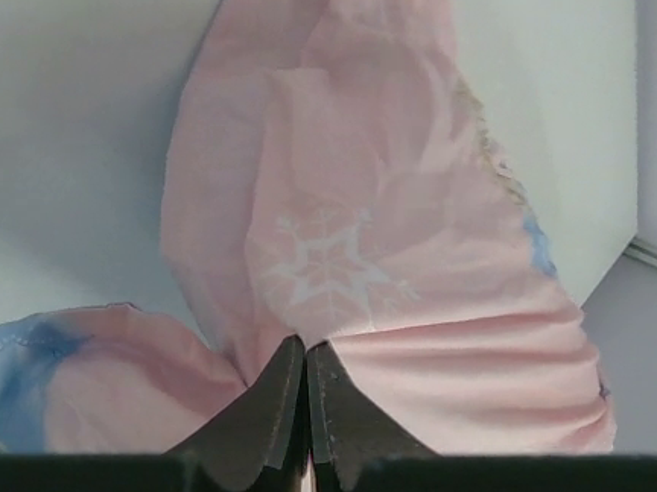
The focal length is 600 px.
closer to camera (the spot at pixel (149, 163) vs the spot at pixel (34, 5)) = spot at pixel (34, 5)
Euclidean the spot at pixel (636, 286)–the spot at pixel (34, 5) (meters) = 1.11
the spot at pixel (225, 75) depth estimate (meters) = 0.32
